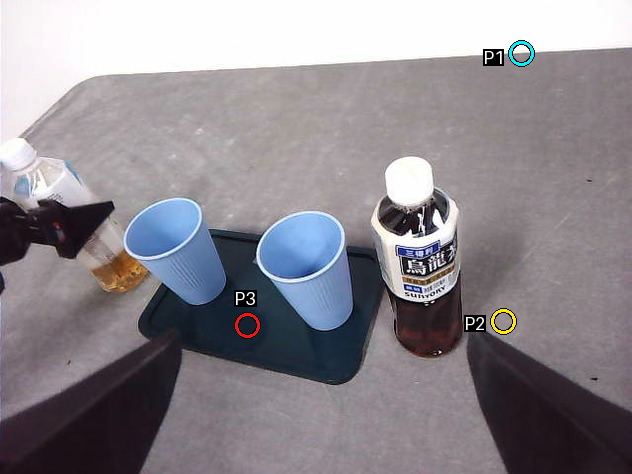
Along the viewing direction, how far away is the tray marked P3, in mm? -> 482
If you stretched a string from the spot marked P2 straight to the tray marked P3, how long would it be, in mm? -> 260
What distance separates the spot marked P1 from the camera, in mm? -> 697
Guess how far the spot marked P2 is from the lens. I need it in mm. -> 428
